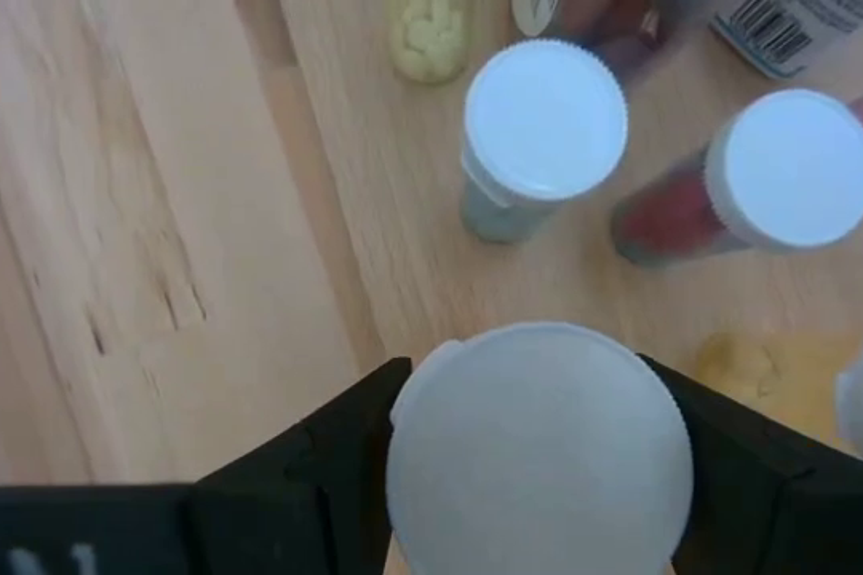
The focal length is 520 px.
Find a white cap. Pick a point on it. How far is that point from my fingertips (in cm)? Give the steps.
Where the fingertips would meet: pixel (519, 377), depth ~ 10.9 cm
White cap: pixel (790, 176), depth ~ 8.3 cm
Ahead = object depth - fingertip depth = 8.3 - 10.9 = -2.6 cm
Right of the fingertips ~ 4.1 cm
Down from the fingertips ~ -3.7 cm
Total distance = sqrt(ahead**2 + right**2 + down**2) = sqrt((-2.6)**2 + 4.1**2 + (-3.7)**2) = 6.1 cm
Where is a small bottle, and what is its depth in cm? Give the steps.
Pixel: (545, 101)
Edges: (464, 141), (625, 141)
Size in the image = 625 - 464 = 161 px
Actual size ~ 2.6 cm
Distance = focal length * actual size / size in the image = 520 * 2.6 / 161 = 8.4 cm
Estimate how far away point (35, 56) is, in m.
0.182
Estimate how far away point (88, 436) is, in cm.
17.6
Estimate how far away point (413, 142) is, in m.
0.143
